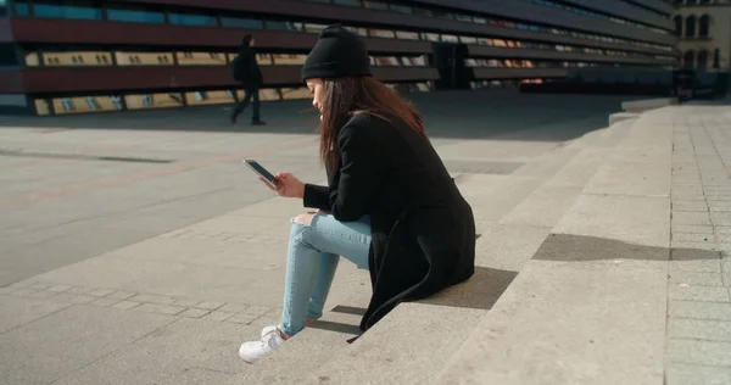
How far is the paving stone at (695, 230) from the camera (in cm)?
392.6
